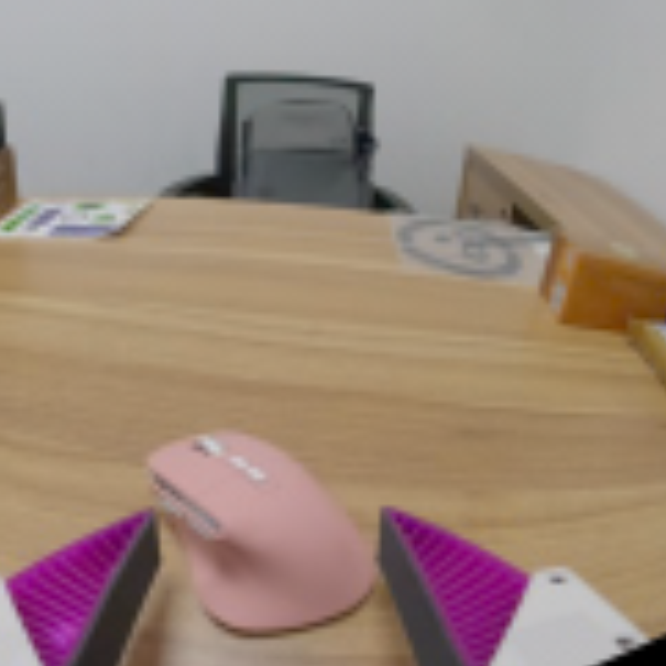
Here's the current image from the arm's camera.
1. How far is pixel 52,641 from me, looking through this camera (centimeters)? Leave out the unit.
7.2
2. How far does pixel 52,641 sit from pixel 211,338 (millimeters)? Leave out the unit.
297
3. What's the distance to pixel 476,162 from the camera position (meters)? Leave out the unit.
1.232
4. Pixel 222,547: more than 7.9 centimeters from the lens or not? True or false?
True.
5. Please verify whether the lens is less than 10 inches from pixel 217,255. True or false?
False.
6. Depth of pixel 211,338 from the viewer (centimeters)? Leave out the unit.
36.0
